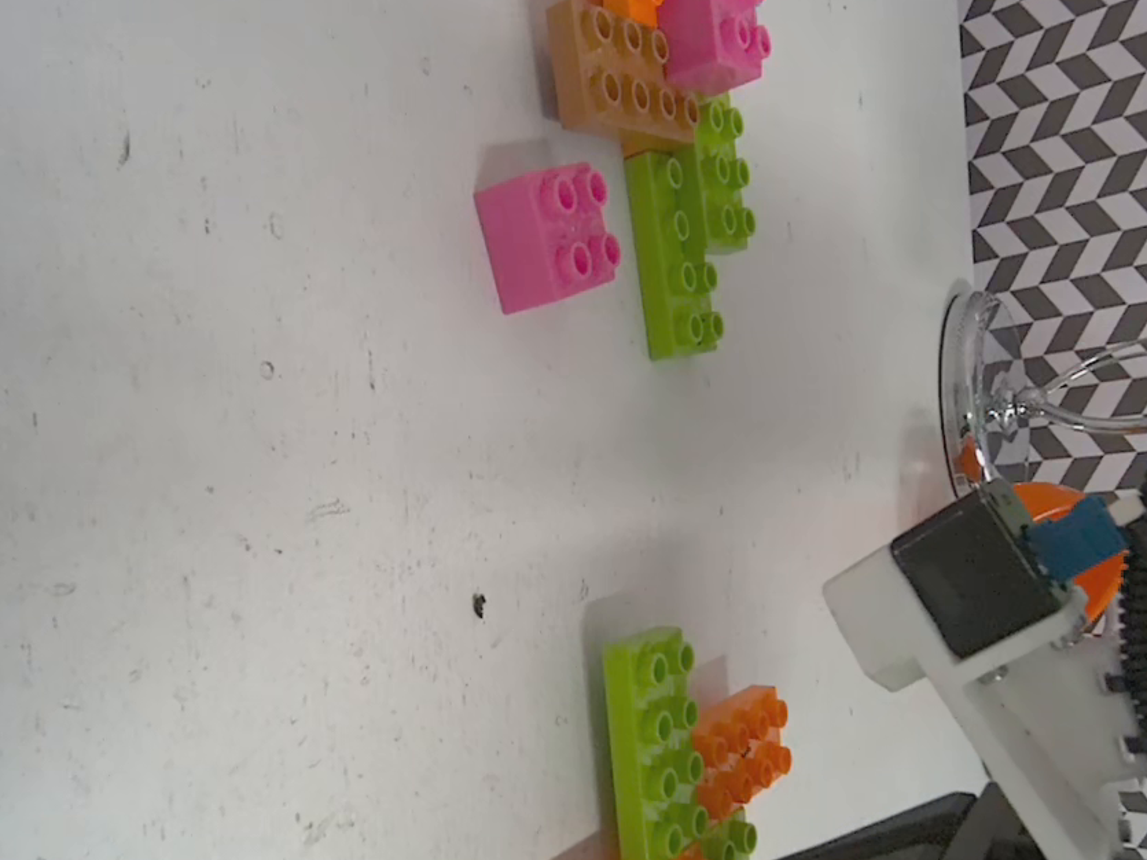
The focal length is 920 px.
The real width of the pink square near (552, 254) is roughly 3.5cm.
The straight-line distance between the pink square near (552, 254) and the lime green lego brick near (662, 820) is 15.7cm.
